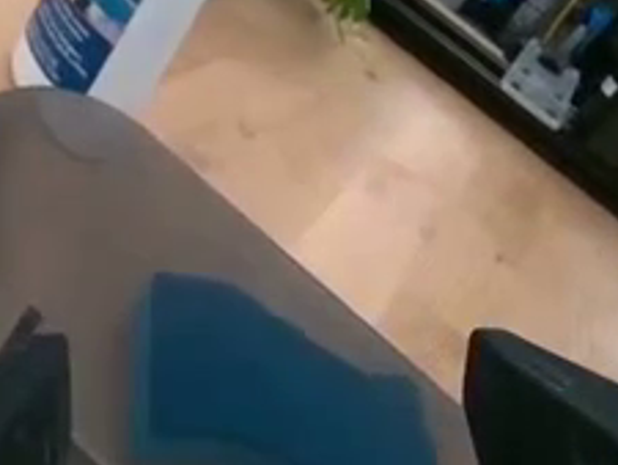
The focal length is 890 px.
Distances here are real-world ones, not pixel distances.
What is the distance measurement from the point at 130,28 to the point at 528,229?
30.5cm

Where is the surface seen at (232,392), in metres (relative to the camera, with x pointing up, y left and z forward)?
(-0.038, 0.019, 0.215)

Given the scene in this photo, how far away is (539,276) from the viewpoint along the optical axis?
1.607ft

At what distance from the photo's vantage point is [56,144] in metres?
0.194

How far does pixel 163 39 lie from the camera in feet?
0.993

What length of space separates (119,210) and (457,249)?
0.281 metres

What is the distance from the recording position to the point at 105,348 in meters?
0.219

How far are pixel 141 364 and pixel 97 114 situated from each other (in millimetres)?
64

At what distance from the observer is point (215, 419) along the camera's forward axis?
0.220 m

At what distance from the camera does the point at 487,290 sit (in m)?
0.444

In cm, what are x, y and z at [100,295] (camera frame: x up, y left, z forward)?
(-1.5, 5.1, 21.2)

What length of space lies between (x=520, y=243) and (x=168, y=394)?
32.7cm

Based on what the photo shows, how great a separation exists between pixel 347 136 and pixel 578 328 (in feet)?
0.496

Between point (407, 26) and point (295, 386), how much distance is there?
1.575 ft

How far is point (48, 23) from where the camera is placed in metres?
0.316

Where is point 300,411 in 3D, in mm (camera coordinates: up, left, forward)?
(-42, 3, 212)

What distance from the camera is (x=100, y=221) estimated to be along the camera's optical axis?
0.203 m

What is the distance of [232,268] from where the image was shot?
0.198m
